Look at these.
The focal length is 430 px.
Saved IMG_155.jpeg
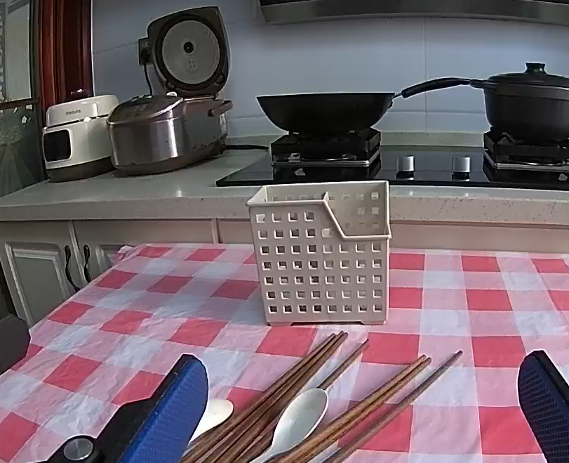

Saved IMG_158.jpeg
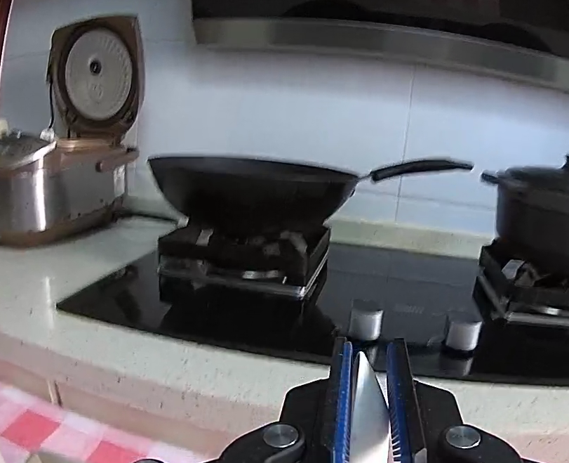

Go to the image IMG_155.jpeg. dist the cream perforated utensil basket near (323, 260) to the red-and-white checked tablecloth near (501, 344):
8.4 in.
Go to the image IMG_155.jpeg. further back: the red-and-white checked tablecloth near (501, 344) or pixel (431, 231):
Pixel (431, 231).
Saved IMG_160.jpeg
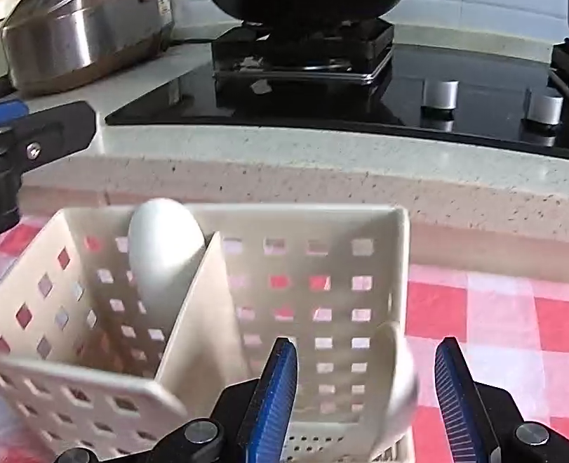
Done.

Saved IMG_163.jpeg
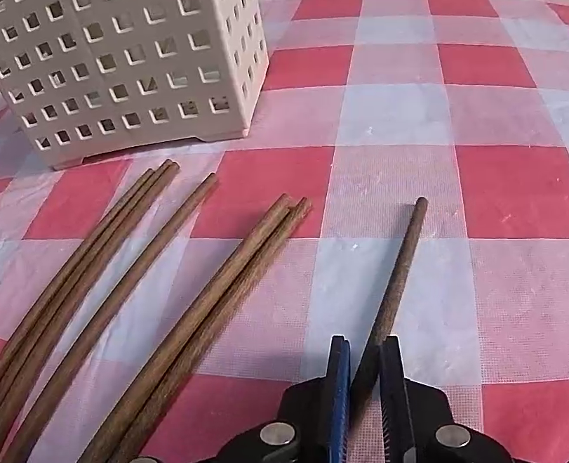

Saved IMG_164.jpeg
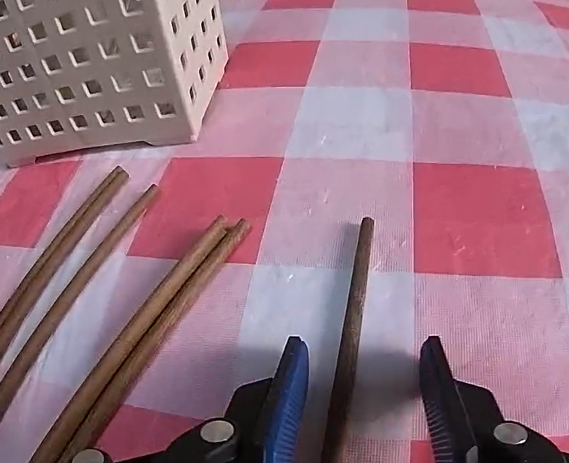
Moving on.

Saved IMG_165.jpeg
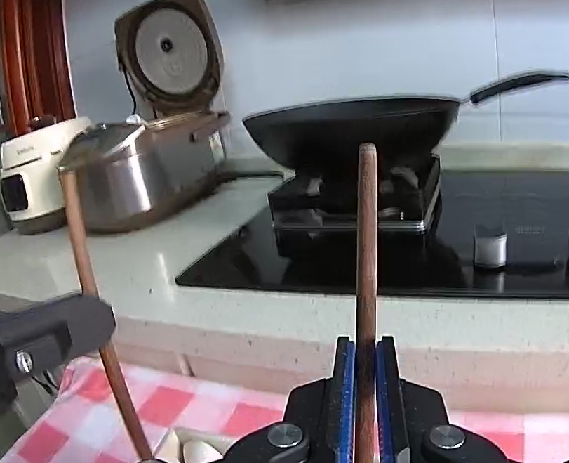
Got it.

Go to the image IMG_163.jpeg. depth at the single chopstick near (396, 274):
5.8 in.
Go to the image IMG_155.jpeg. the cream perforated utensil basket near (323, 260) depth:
18.0 in.
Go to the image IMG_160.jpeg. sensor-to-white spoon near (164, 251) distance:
6.2 in.
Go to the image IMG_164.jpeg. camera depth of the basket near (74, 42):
6.4 in.
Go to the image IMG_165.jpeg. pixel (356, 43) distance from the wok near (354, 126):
17.2 in.
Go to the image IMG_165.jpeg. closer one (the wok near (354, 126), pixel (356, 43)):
The wok near (354, 126).
